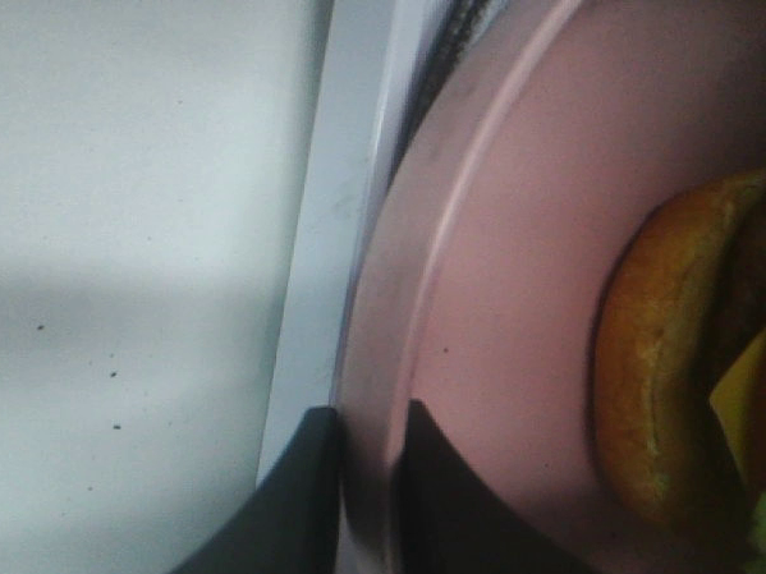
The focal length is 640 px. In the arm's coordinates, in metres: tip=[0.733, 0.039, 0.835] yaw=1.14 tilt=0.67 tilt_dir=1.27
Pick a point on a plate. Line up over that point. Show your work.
Plate: pixel (510, 255)
Where the gripper would land: (202, 347)
Offset right in the picture ≈ 0.046 m
Offset up in the picture ≈ 0.030 m
Picture right, in the arm's axes = (cos(yaw), sin(yaw)) = (cos(1.14), sin(1.14)) = (0.418, 0.909)
Picture up, in the arm's axes = (-sin(yaw), cos(yaw)) = (-0.909, 0.418)
Move = offset right · picture right + offset up · picture up = 0.046 · (0.418, 0.909) + 0.030 · (-0.909, 0.418) = (-0.008, 0.054) m
Goal = tip + move = (0.733, 0.039) + (-0.008, 0.054) = (0.725, 0.093) m
Length of the move = √((-0.008)² + 0.054²) = 0.055 m
Already lined up (within 0.02 m)? 0.055 ≥ 0.02, so no
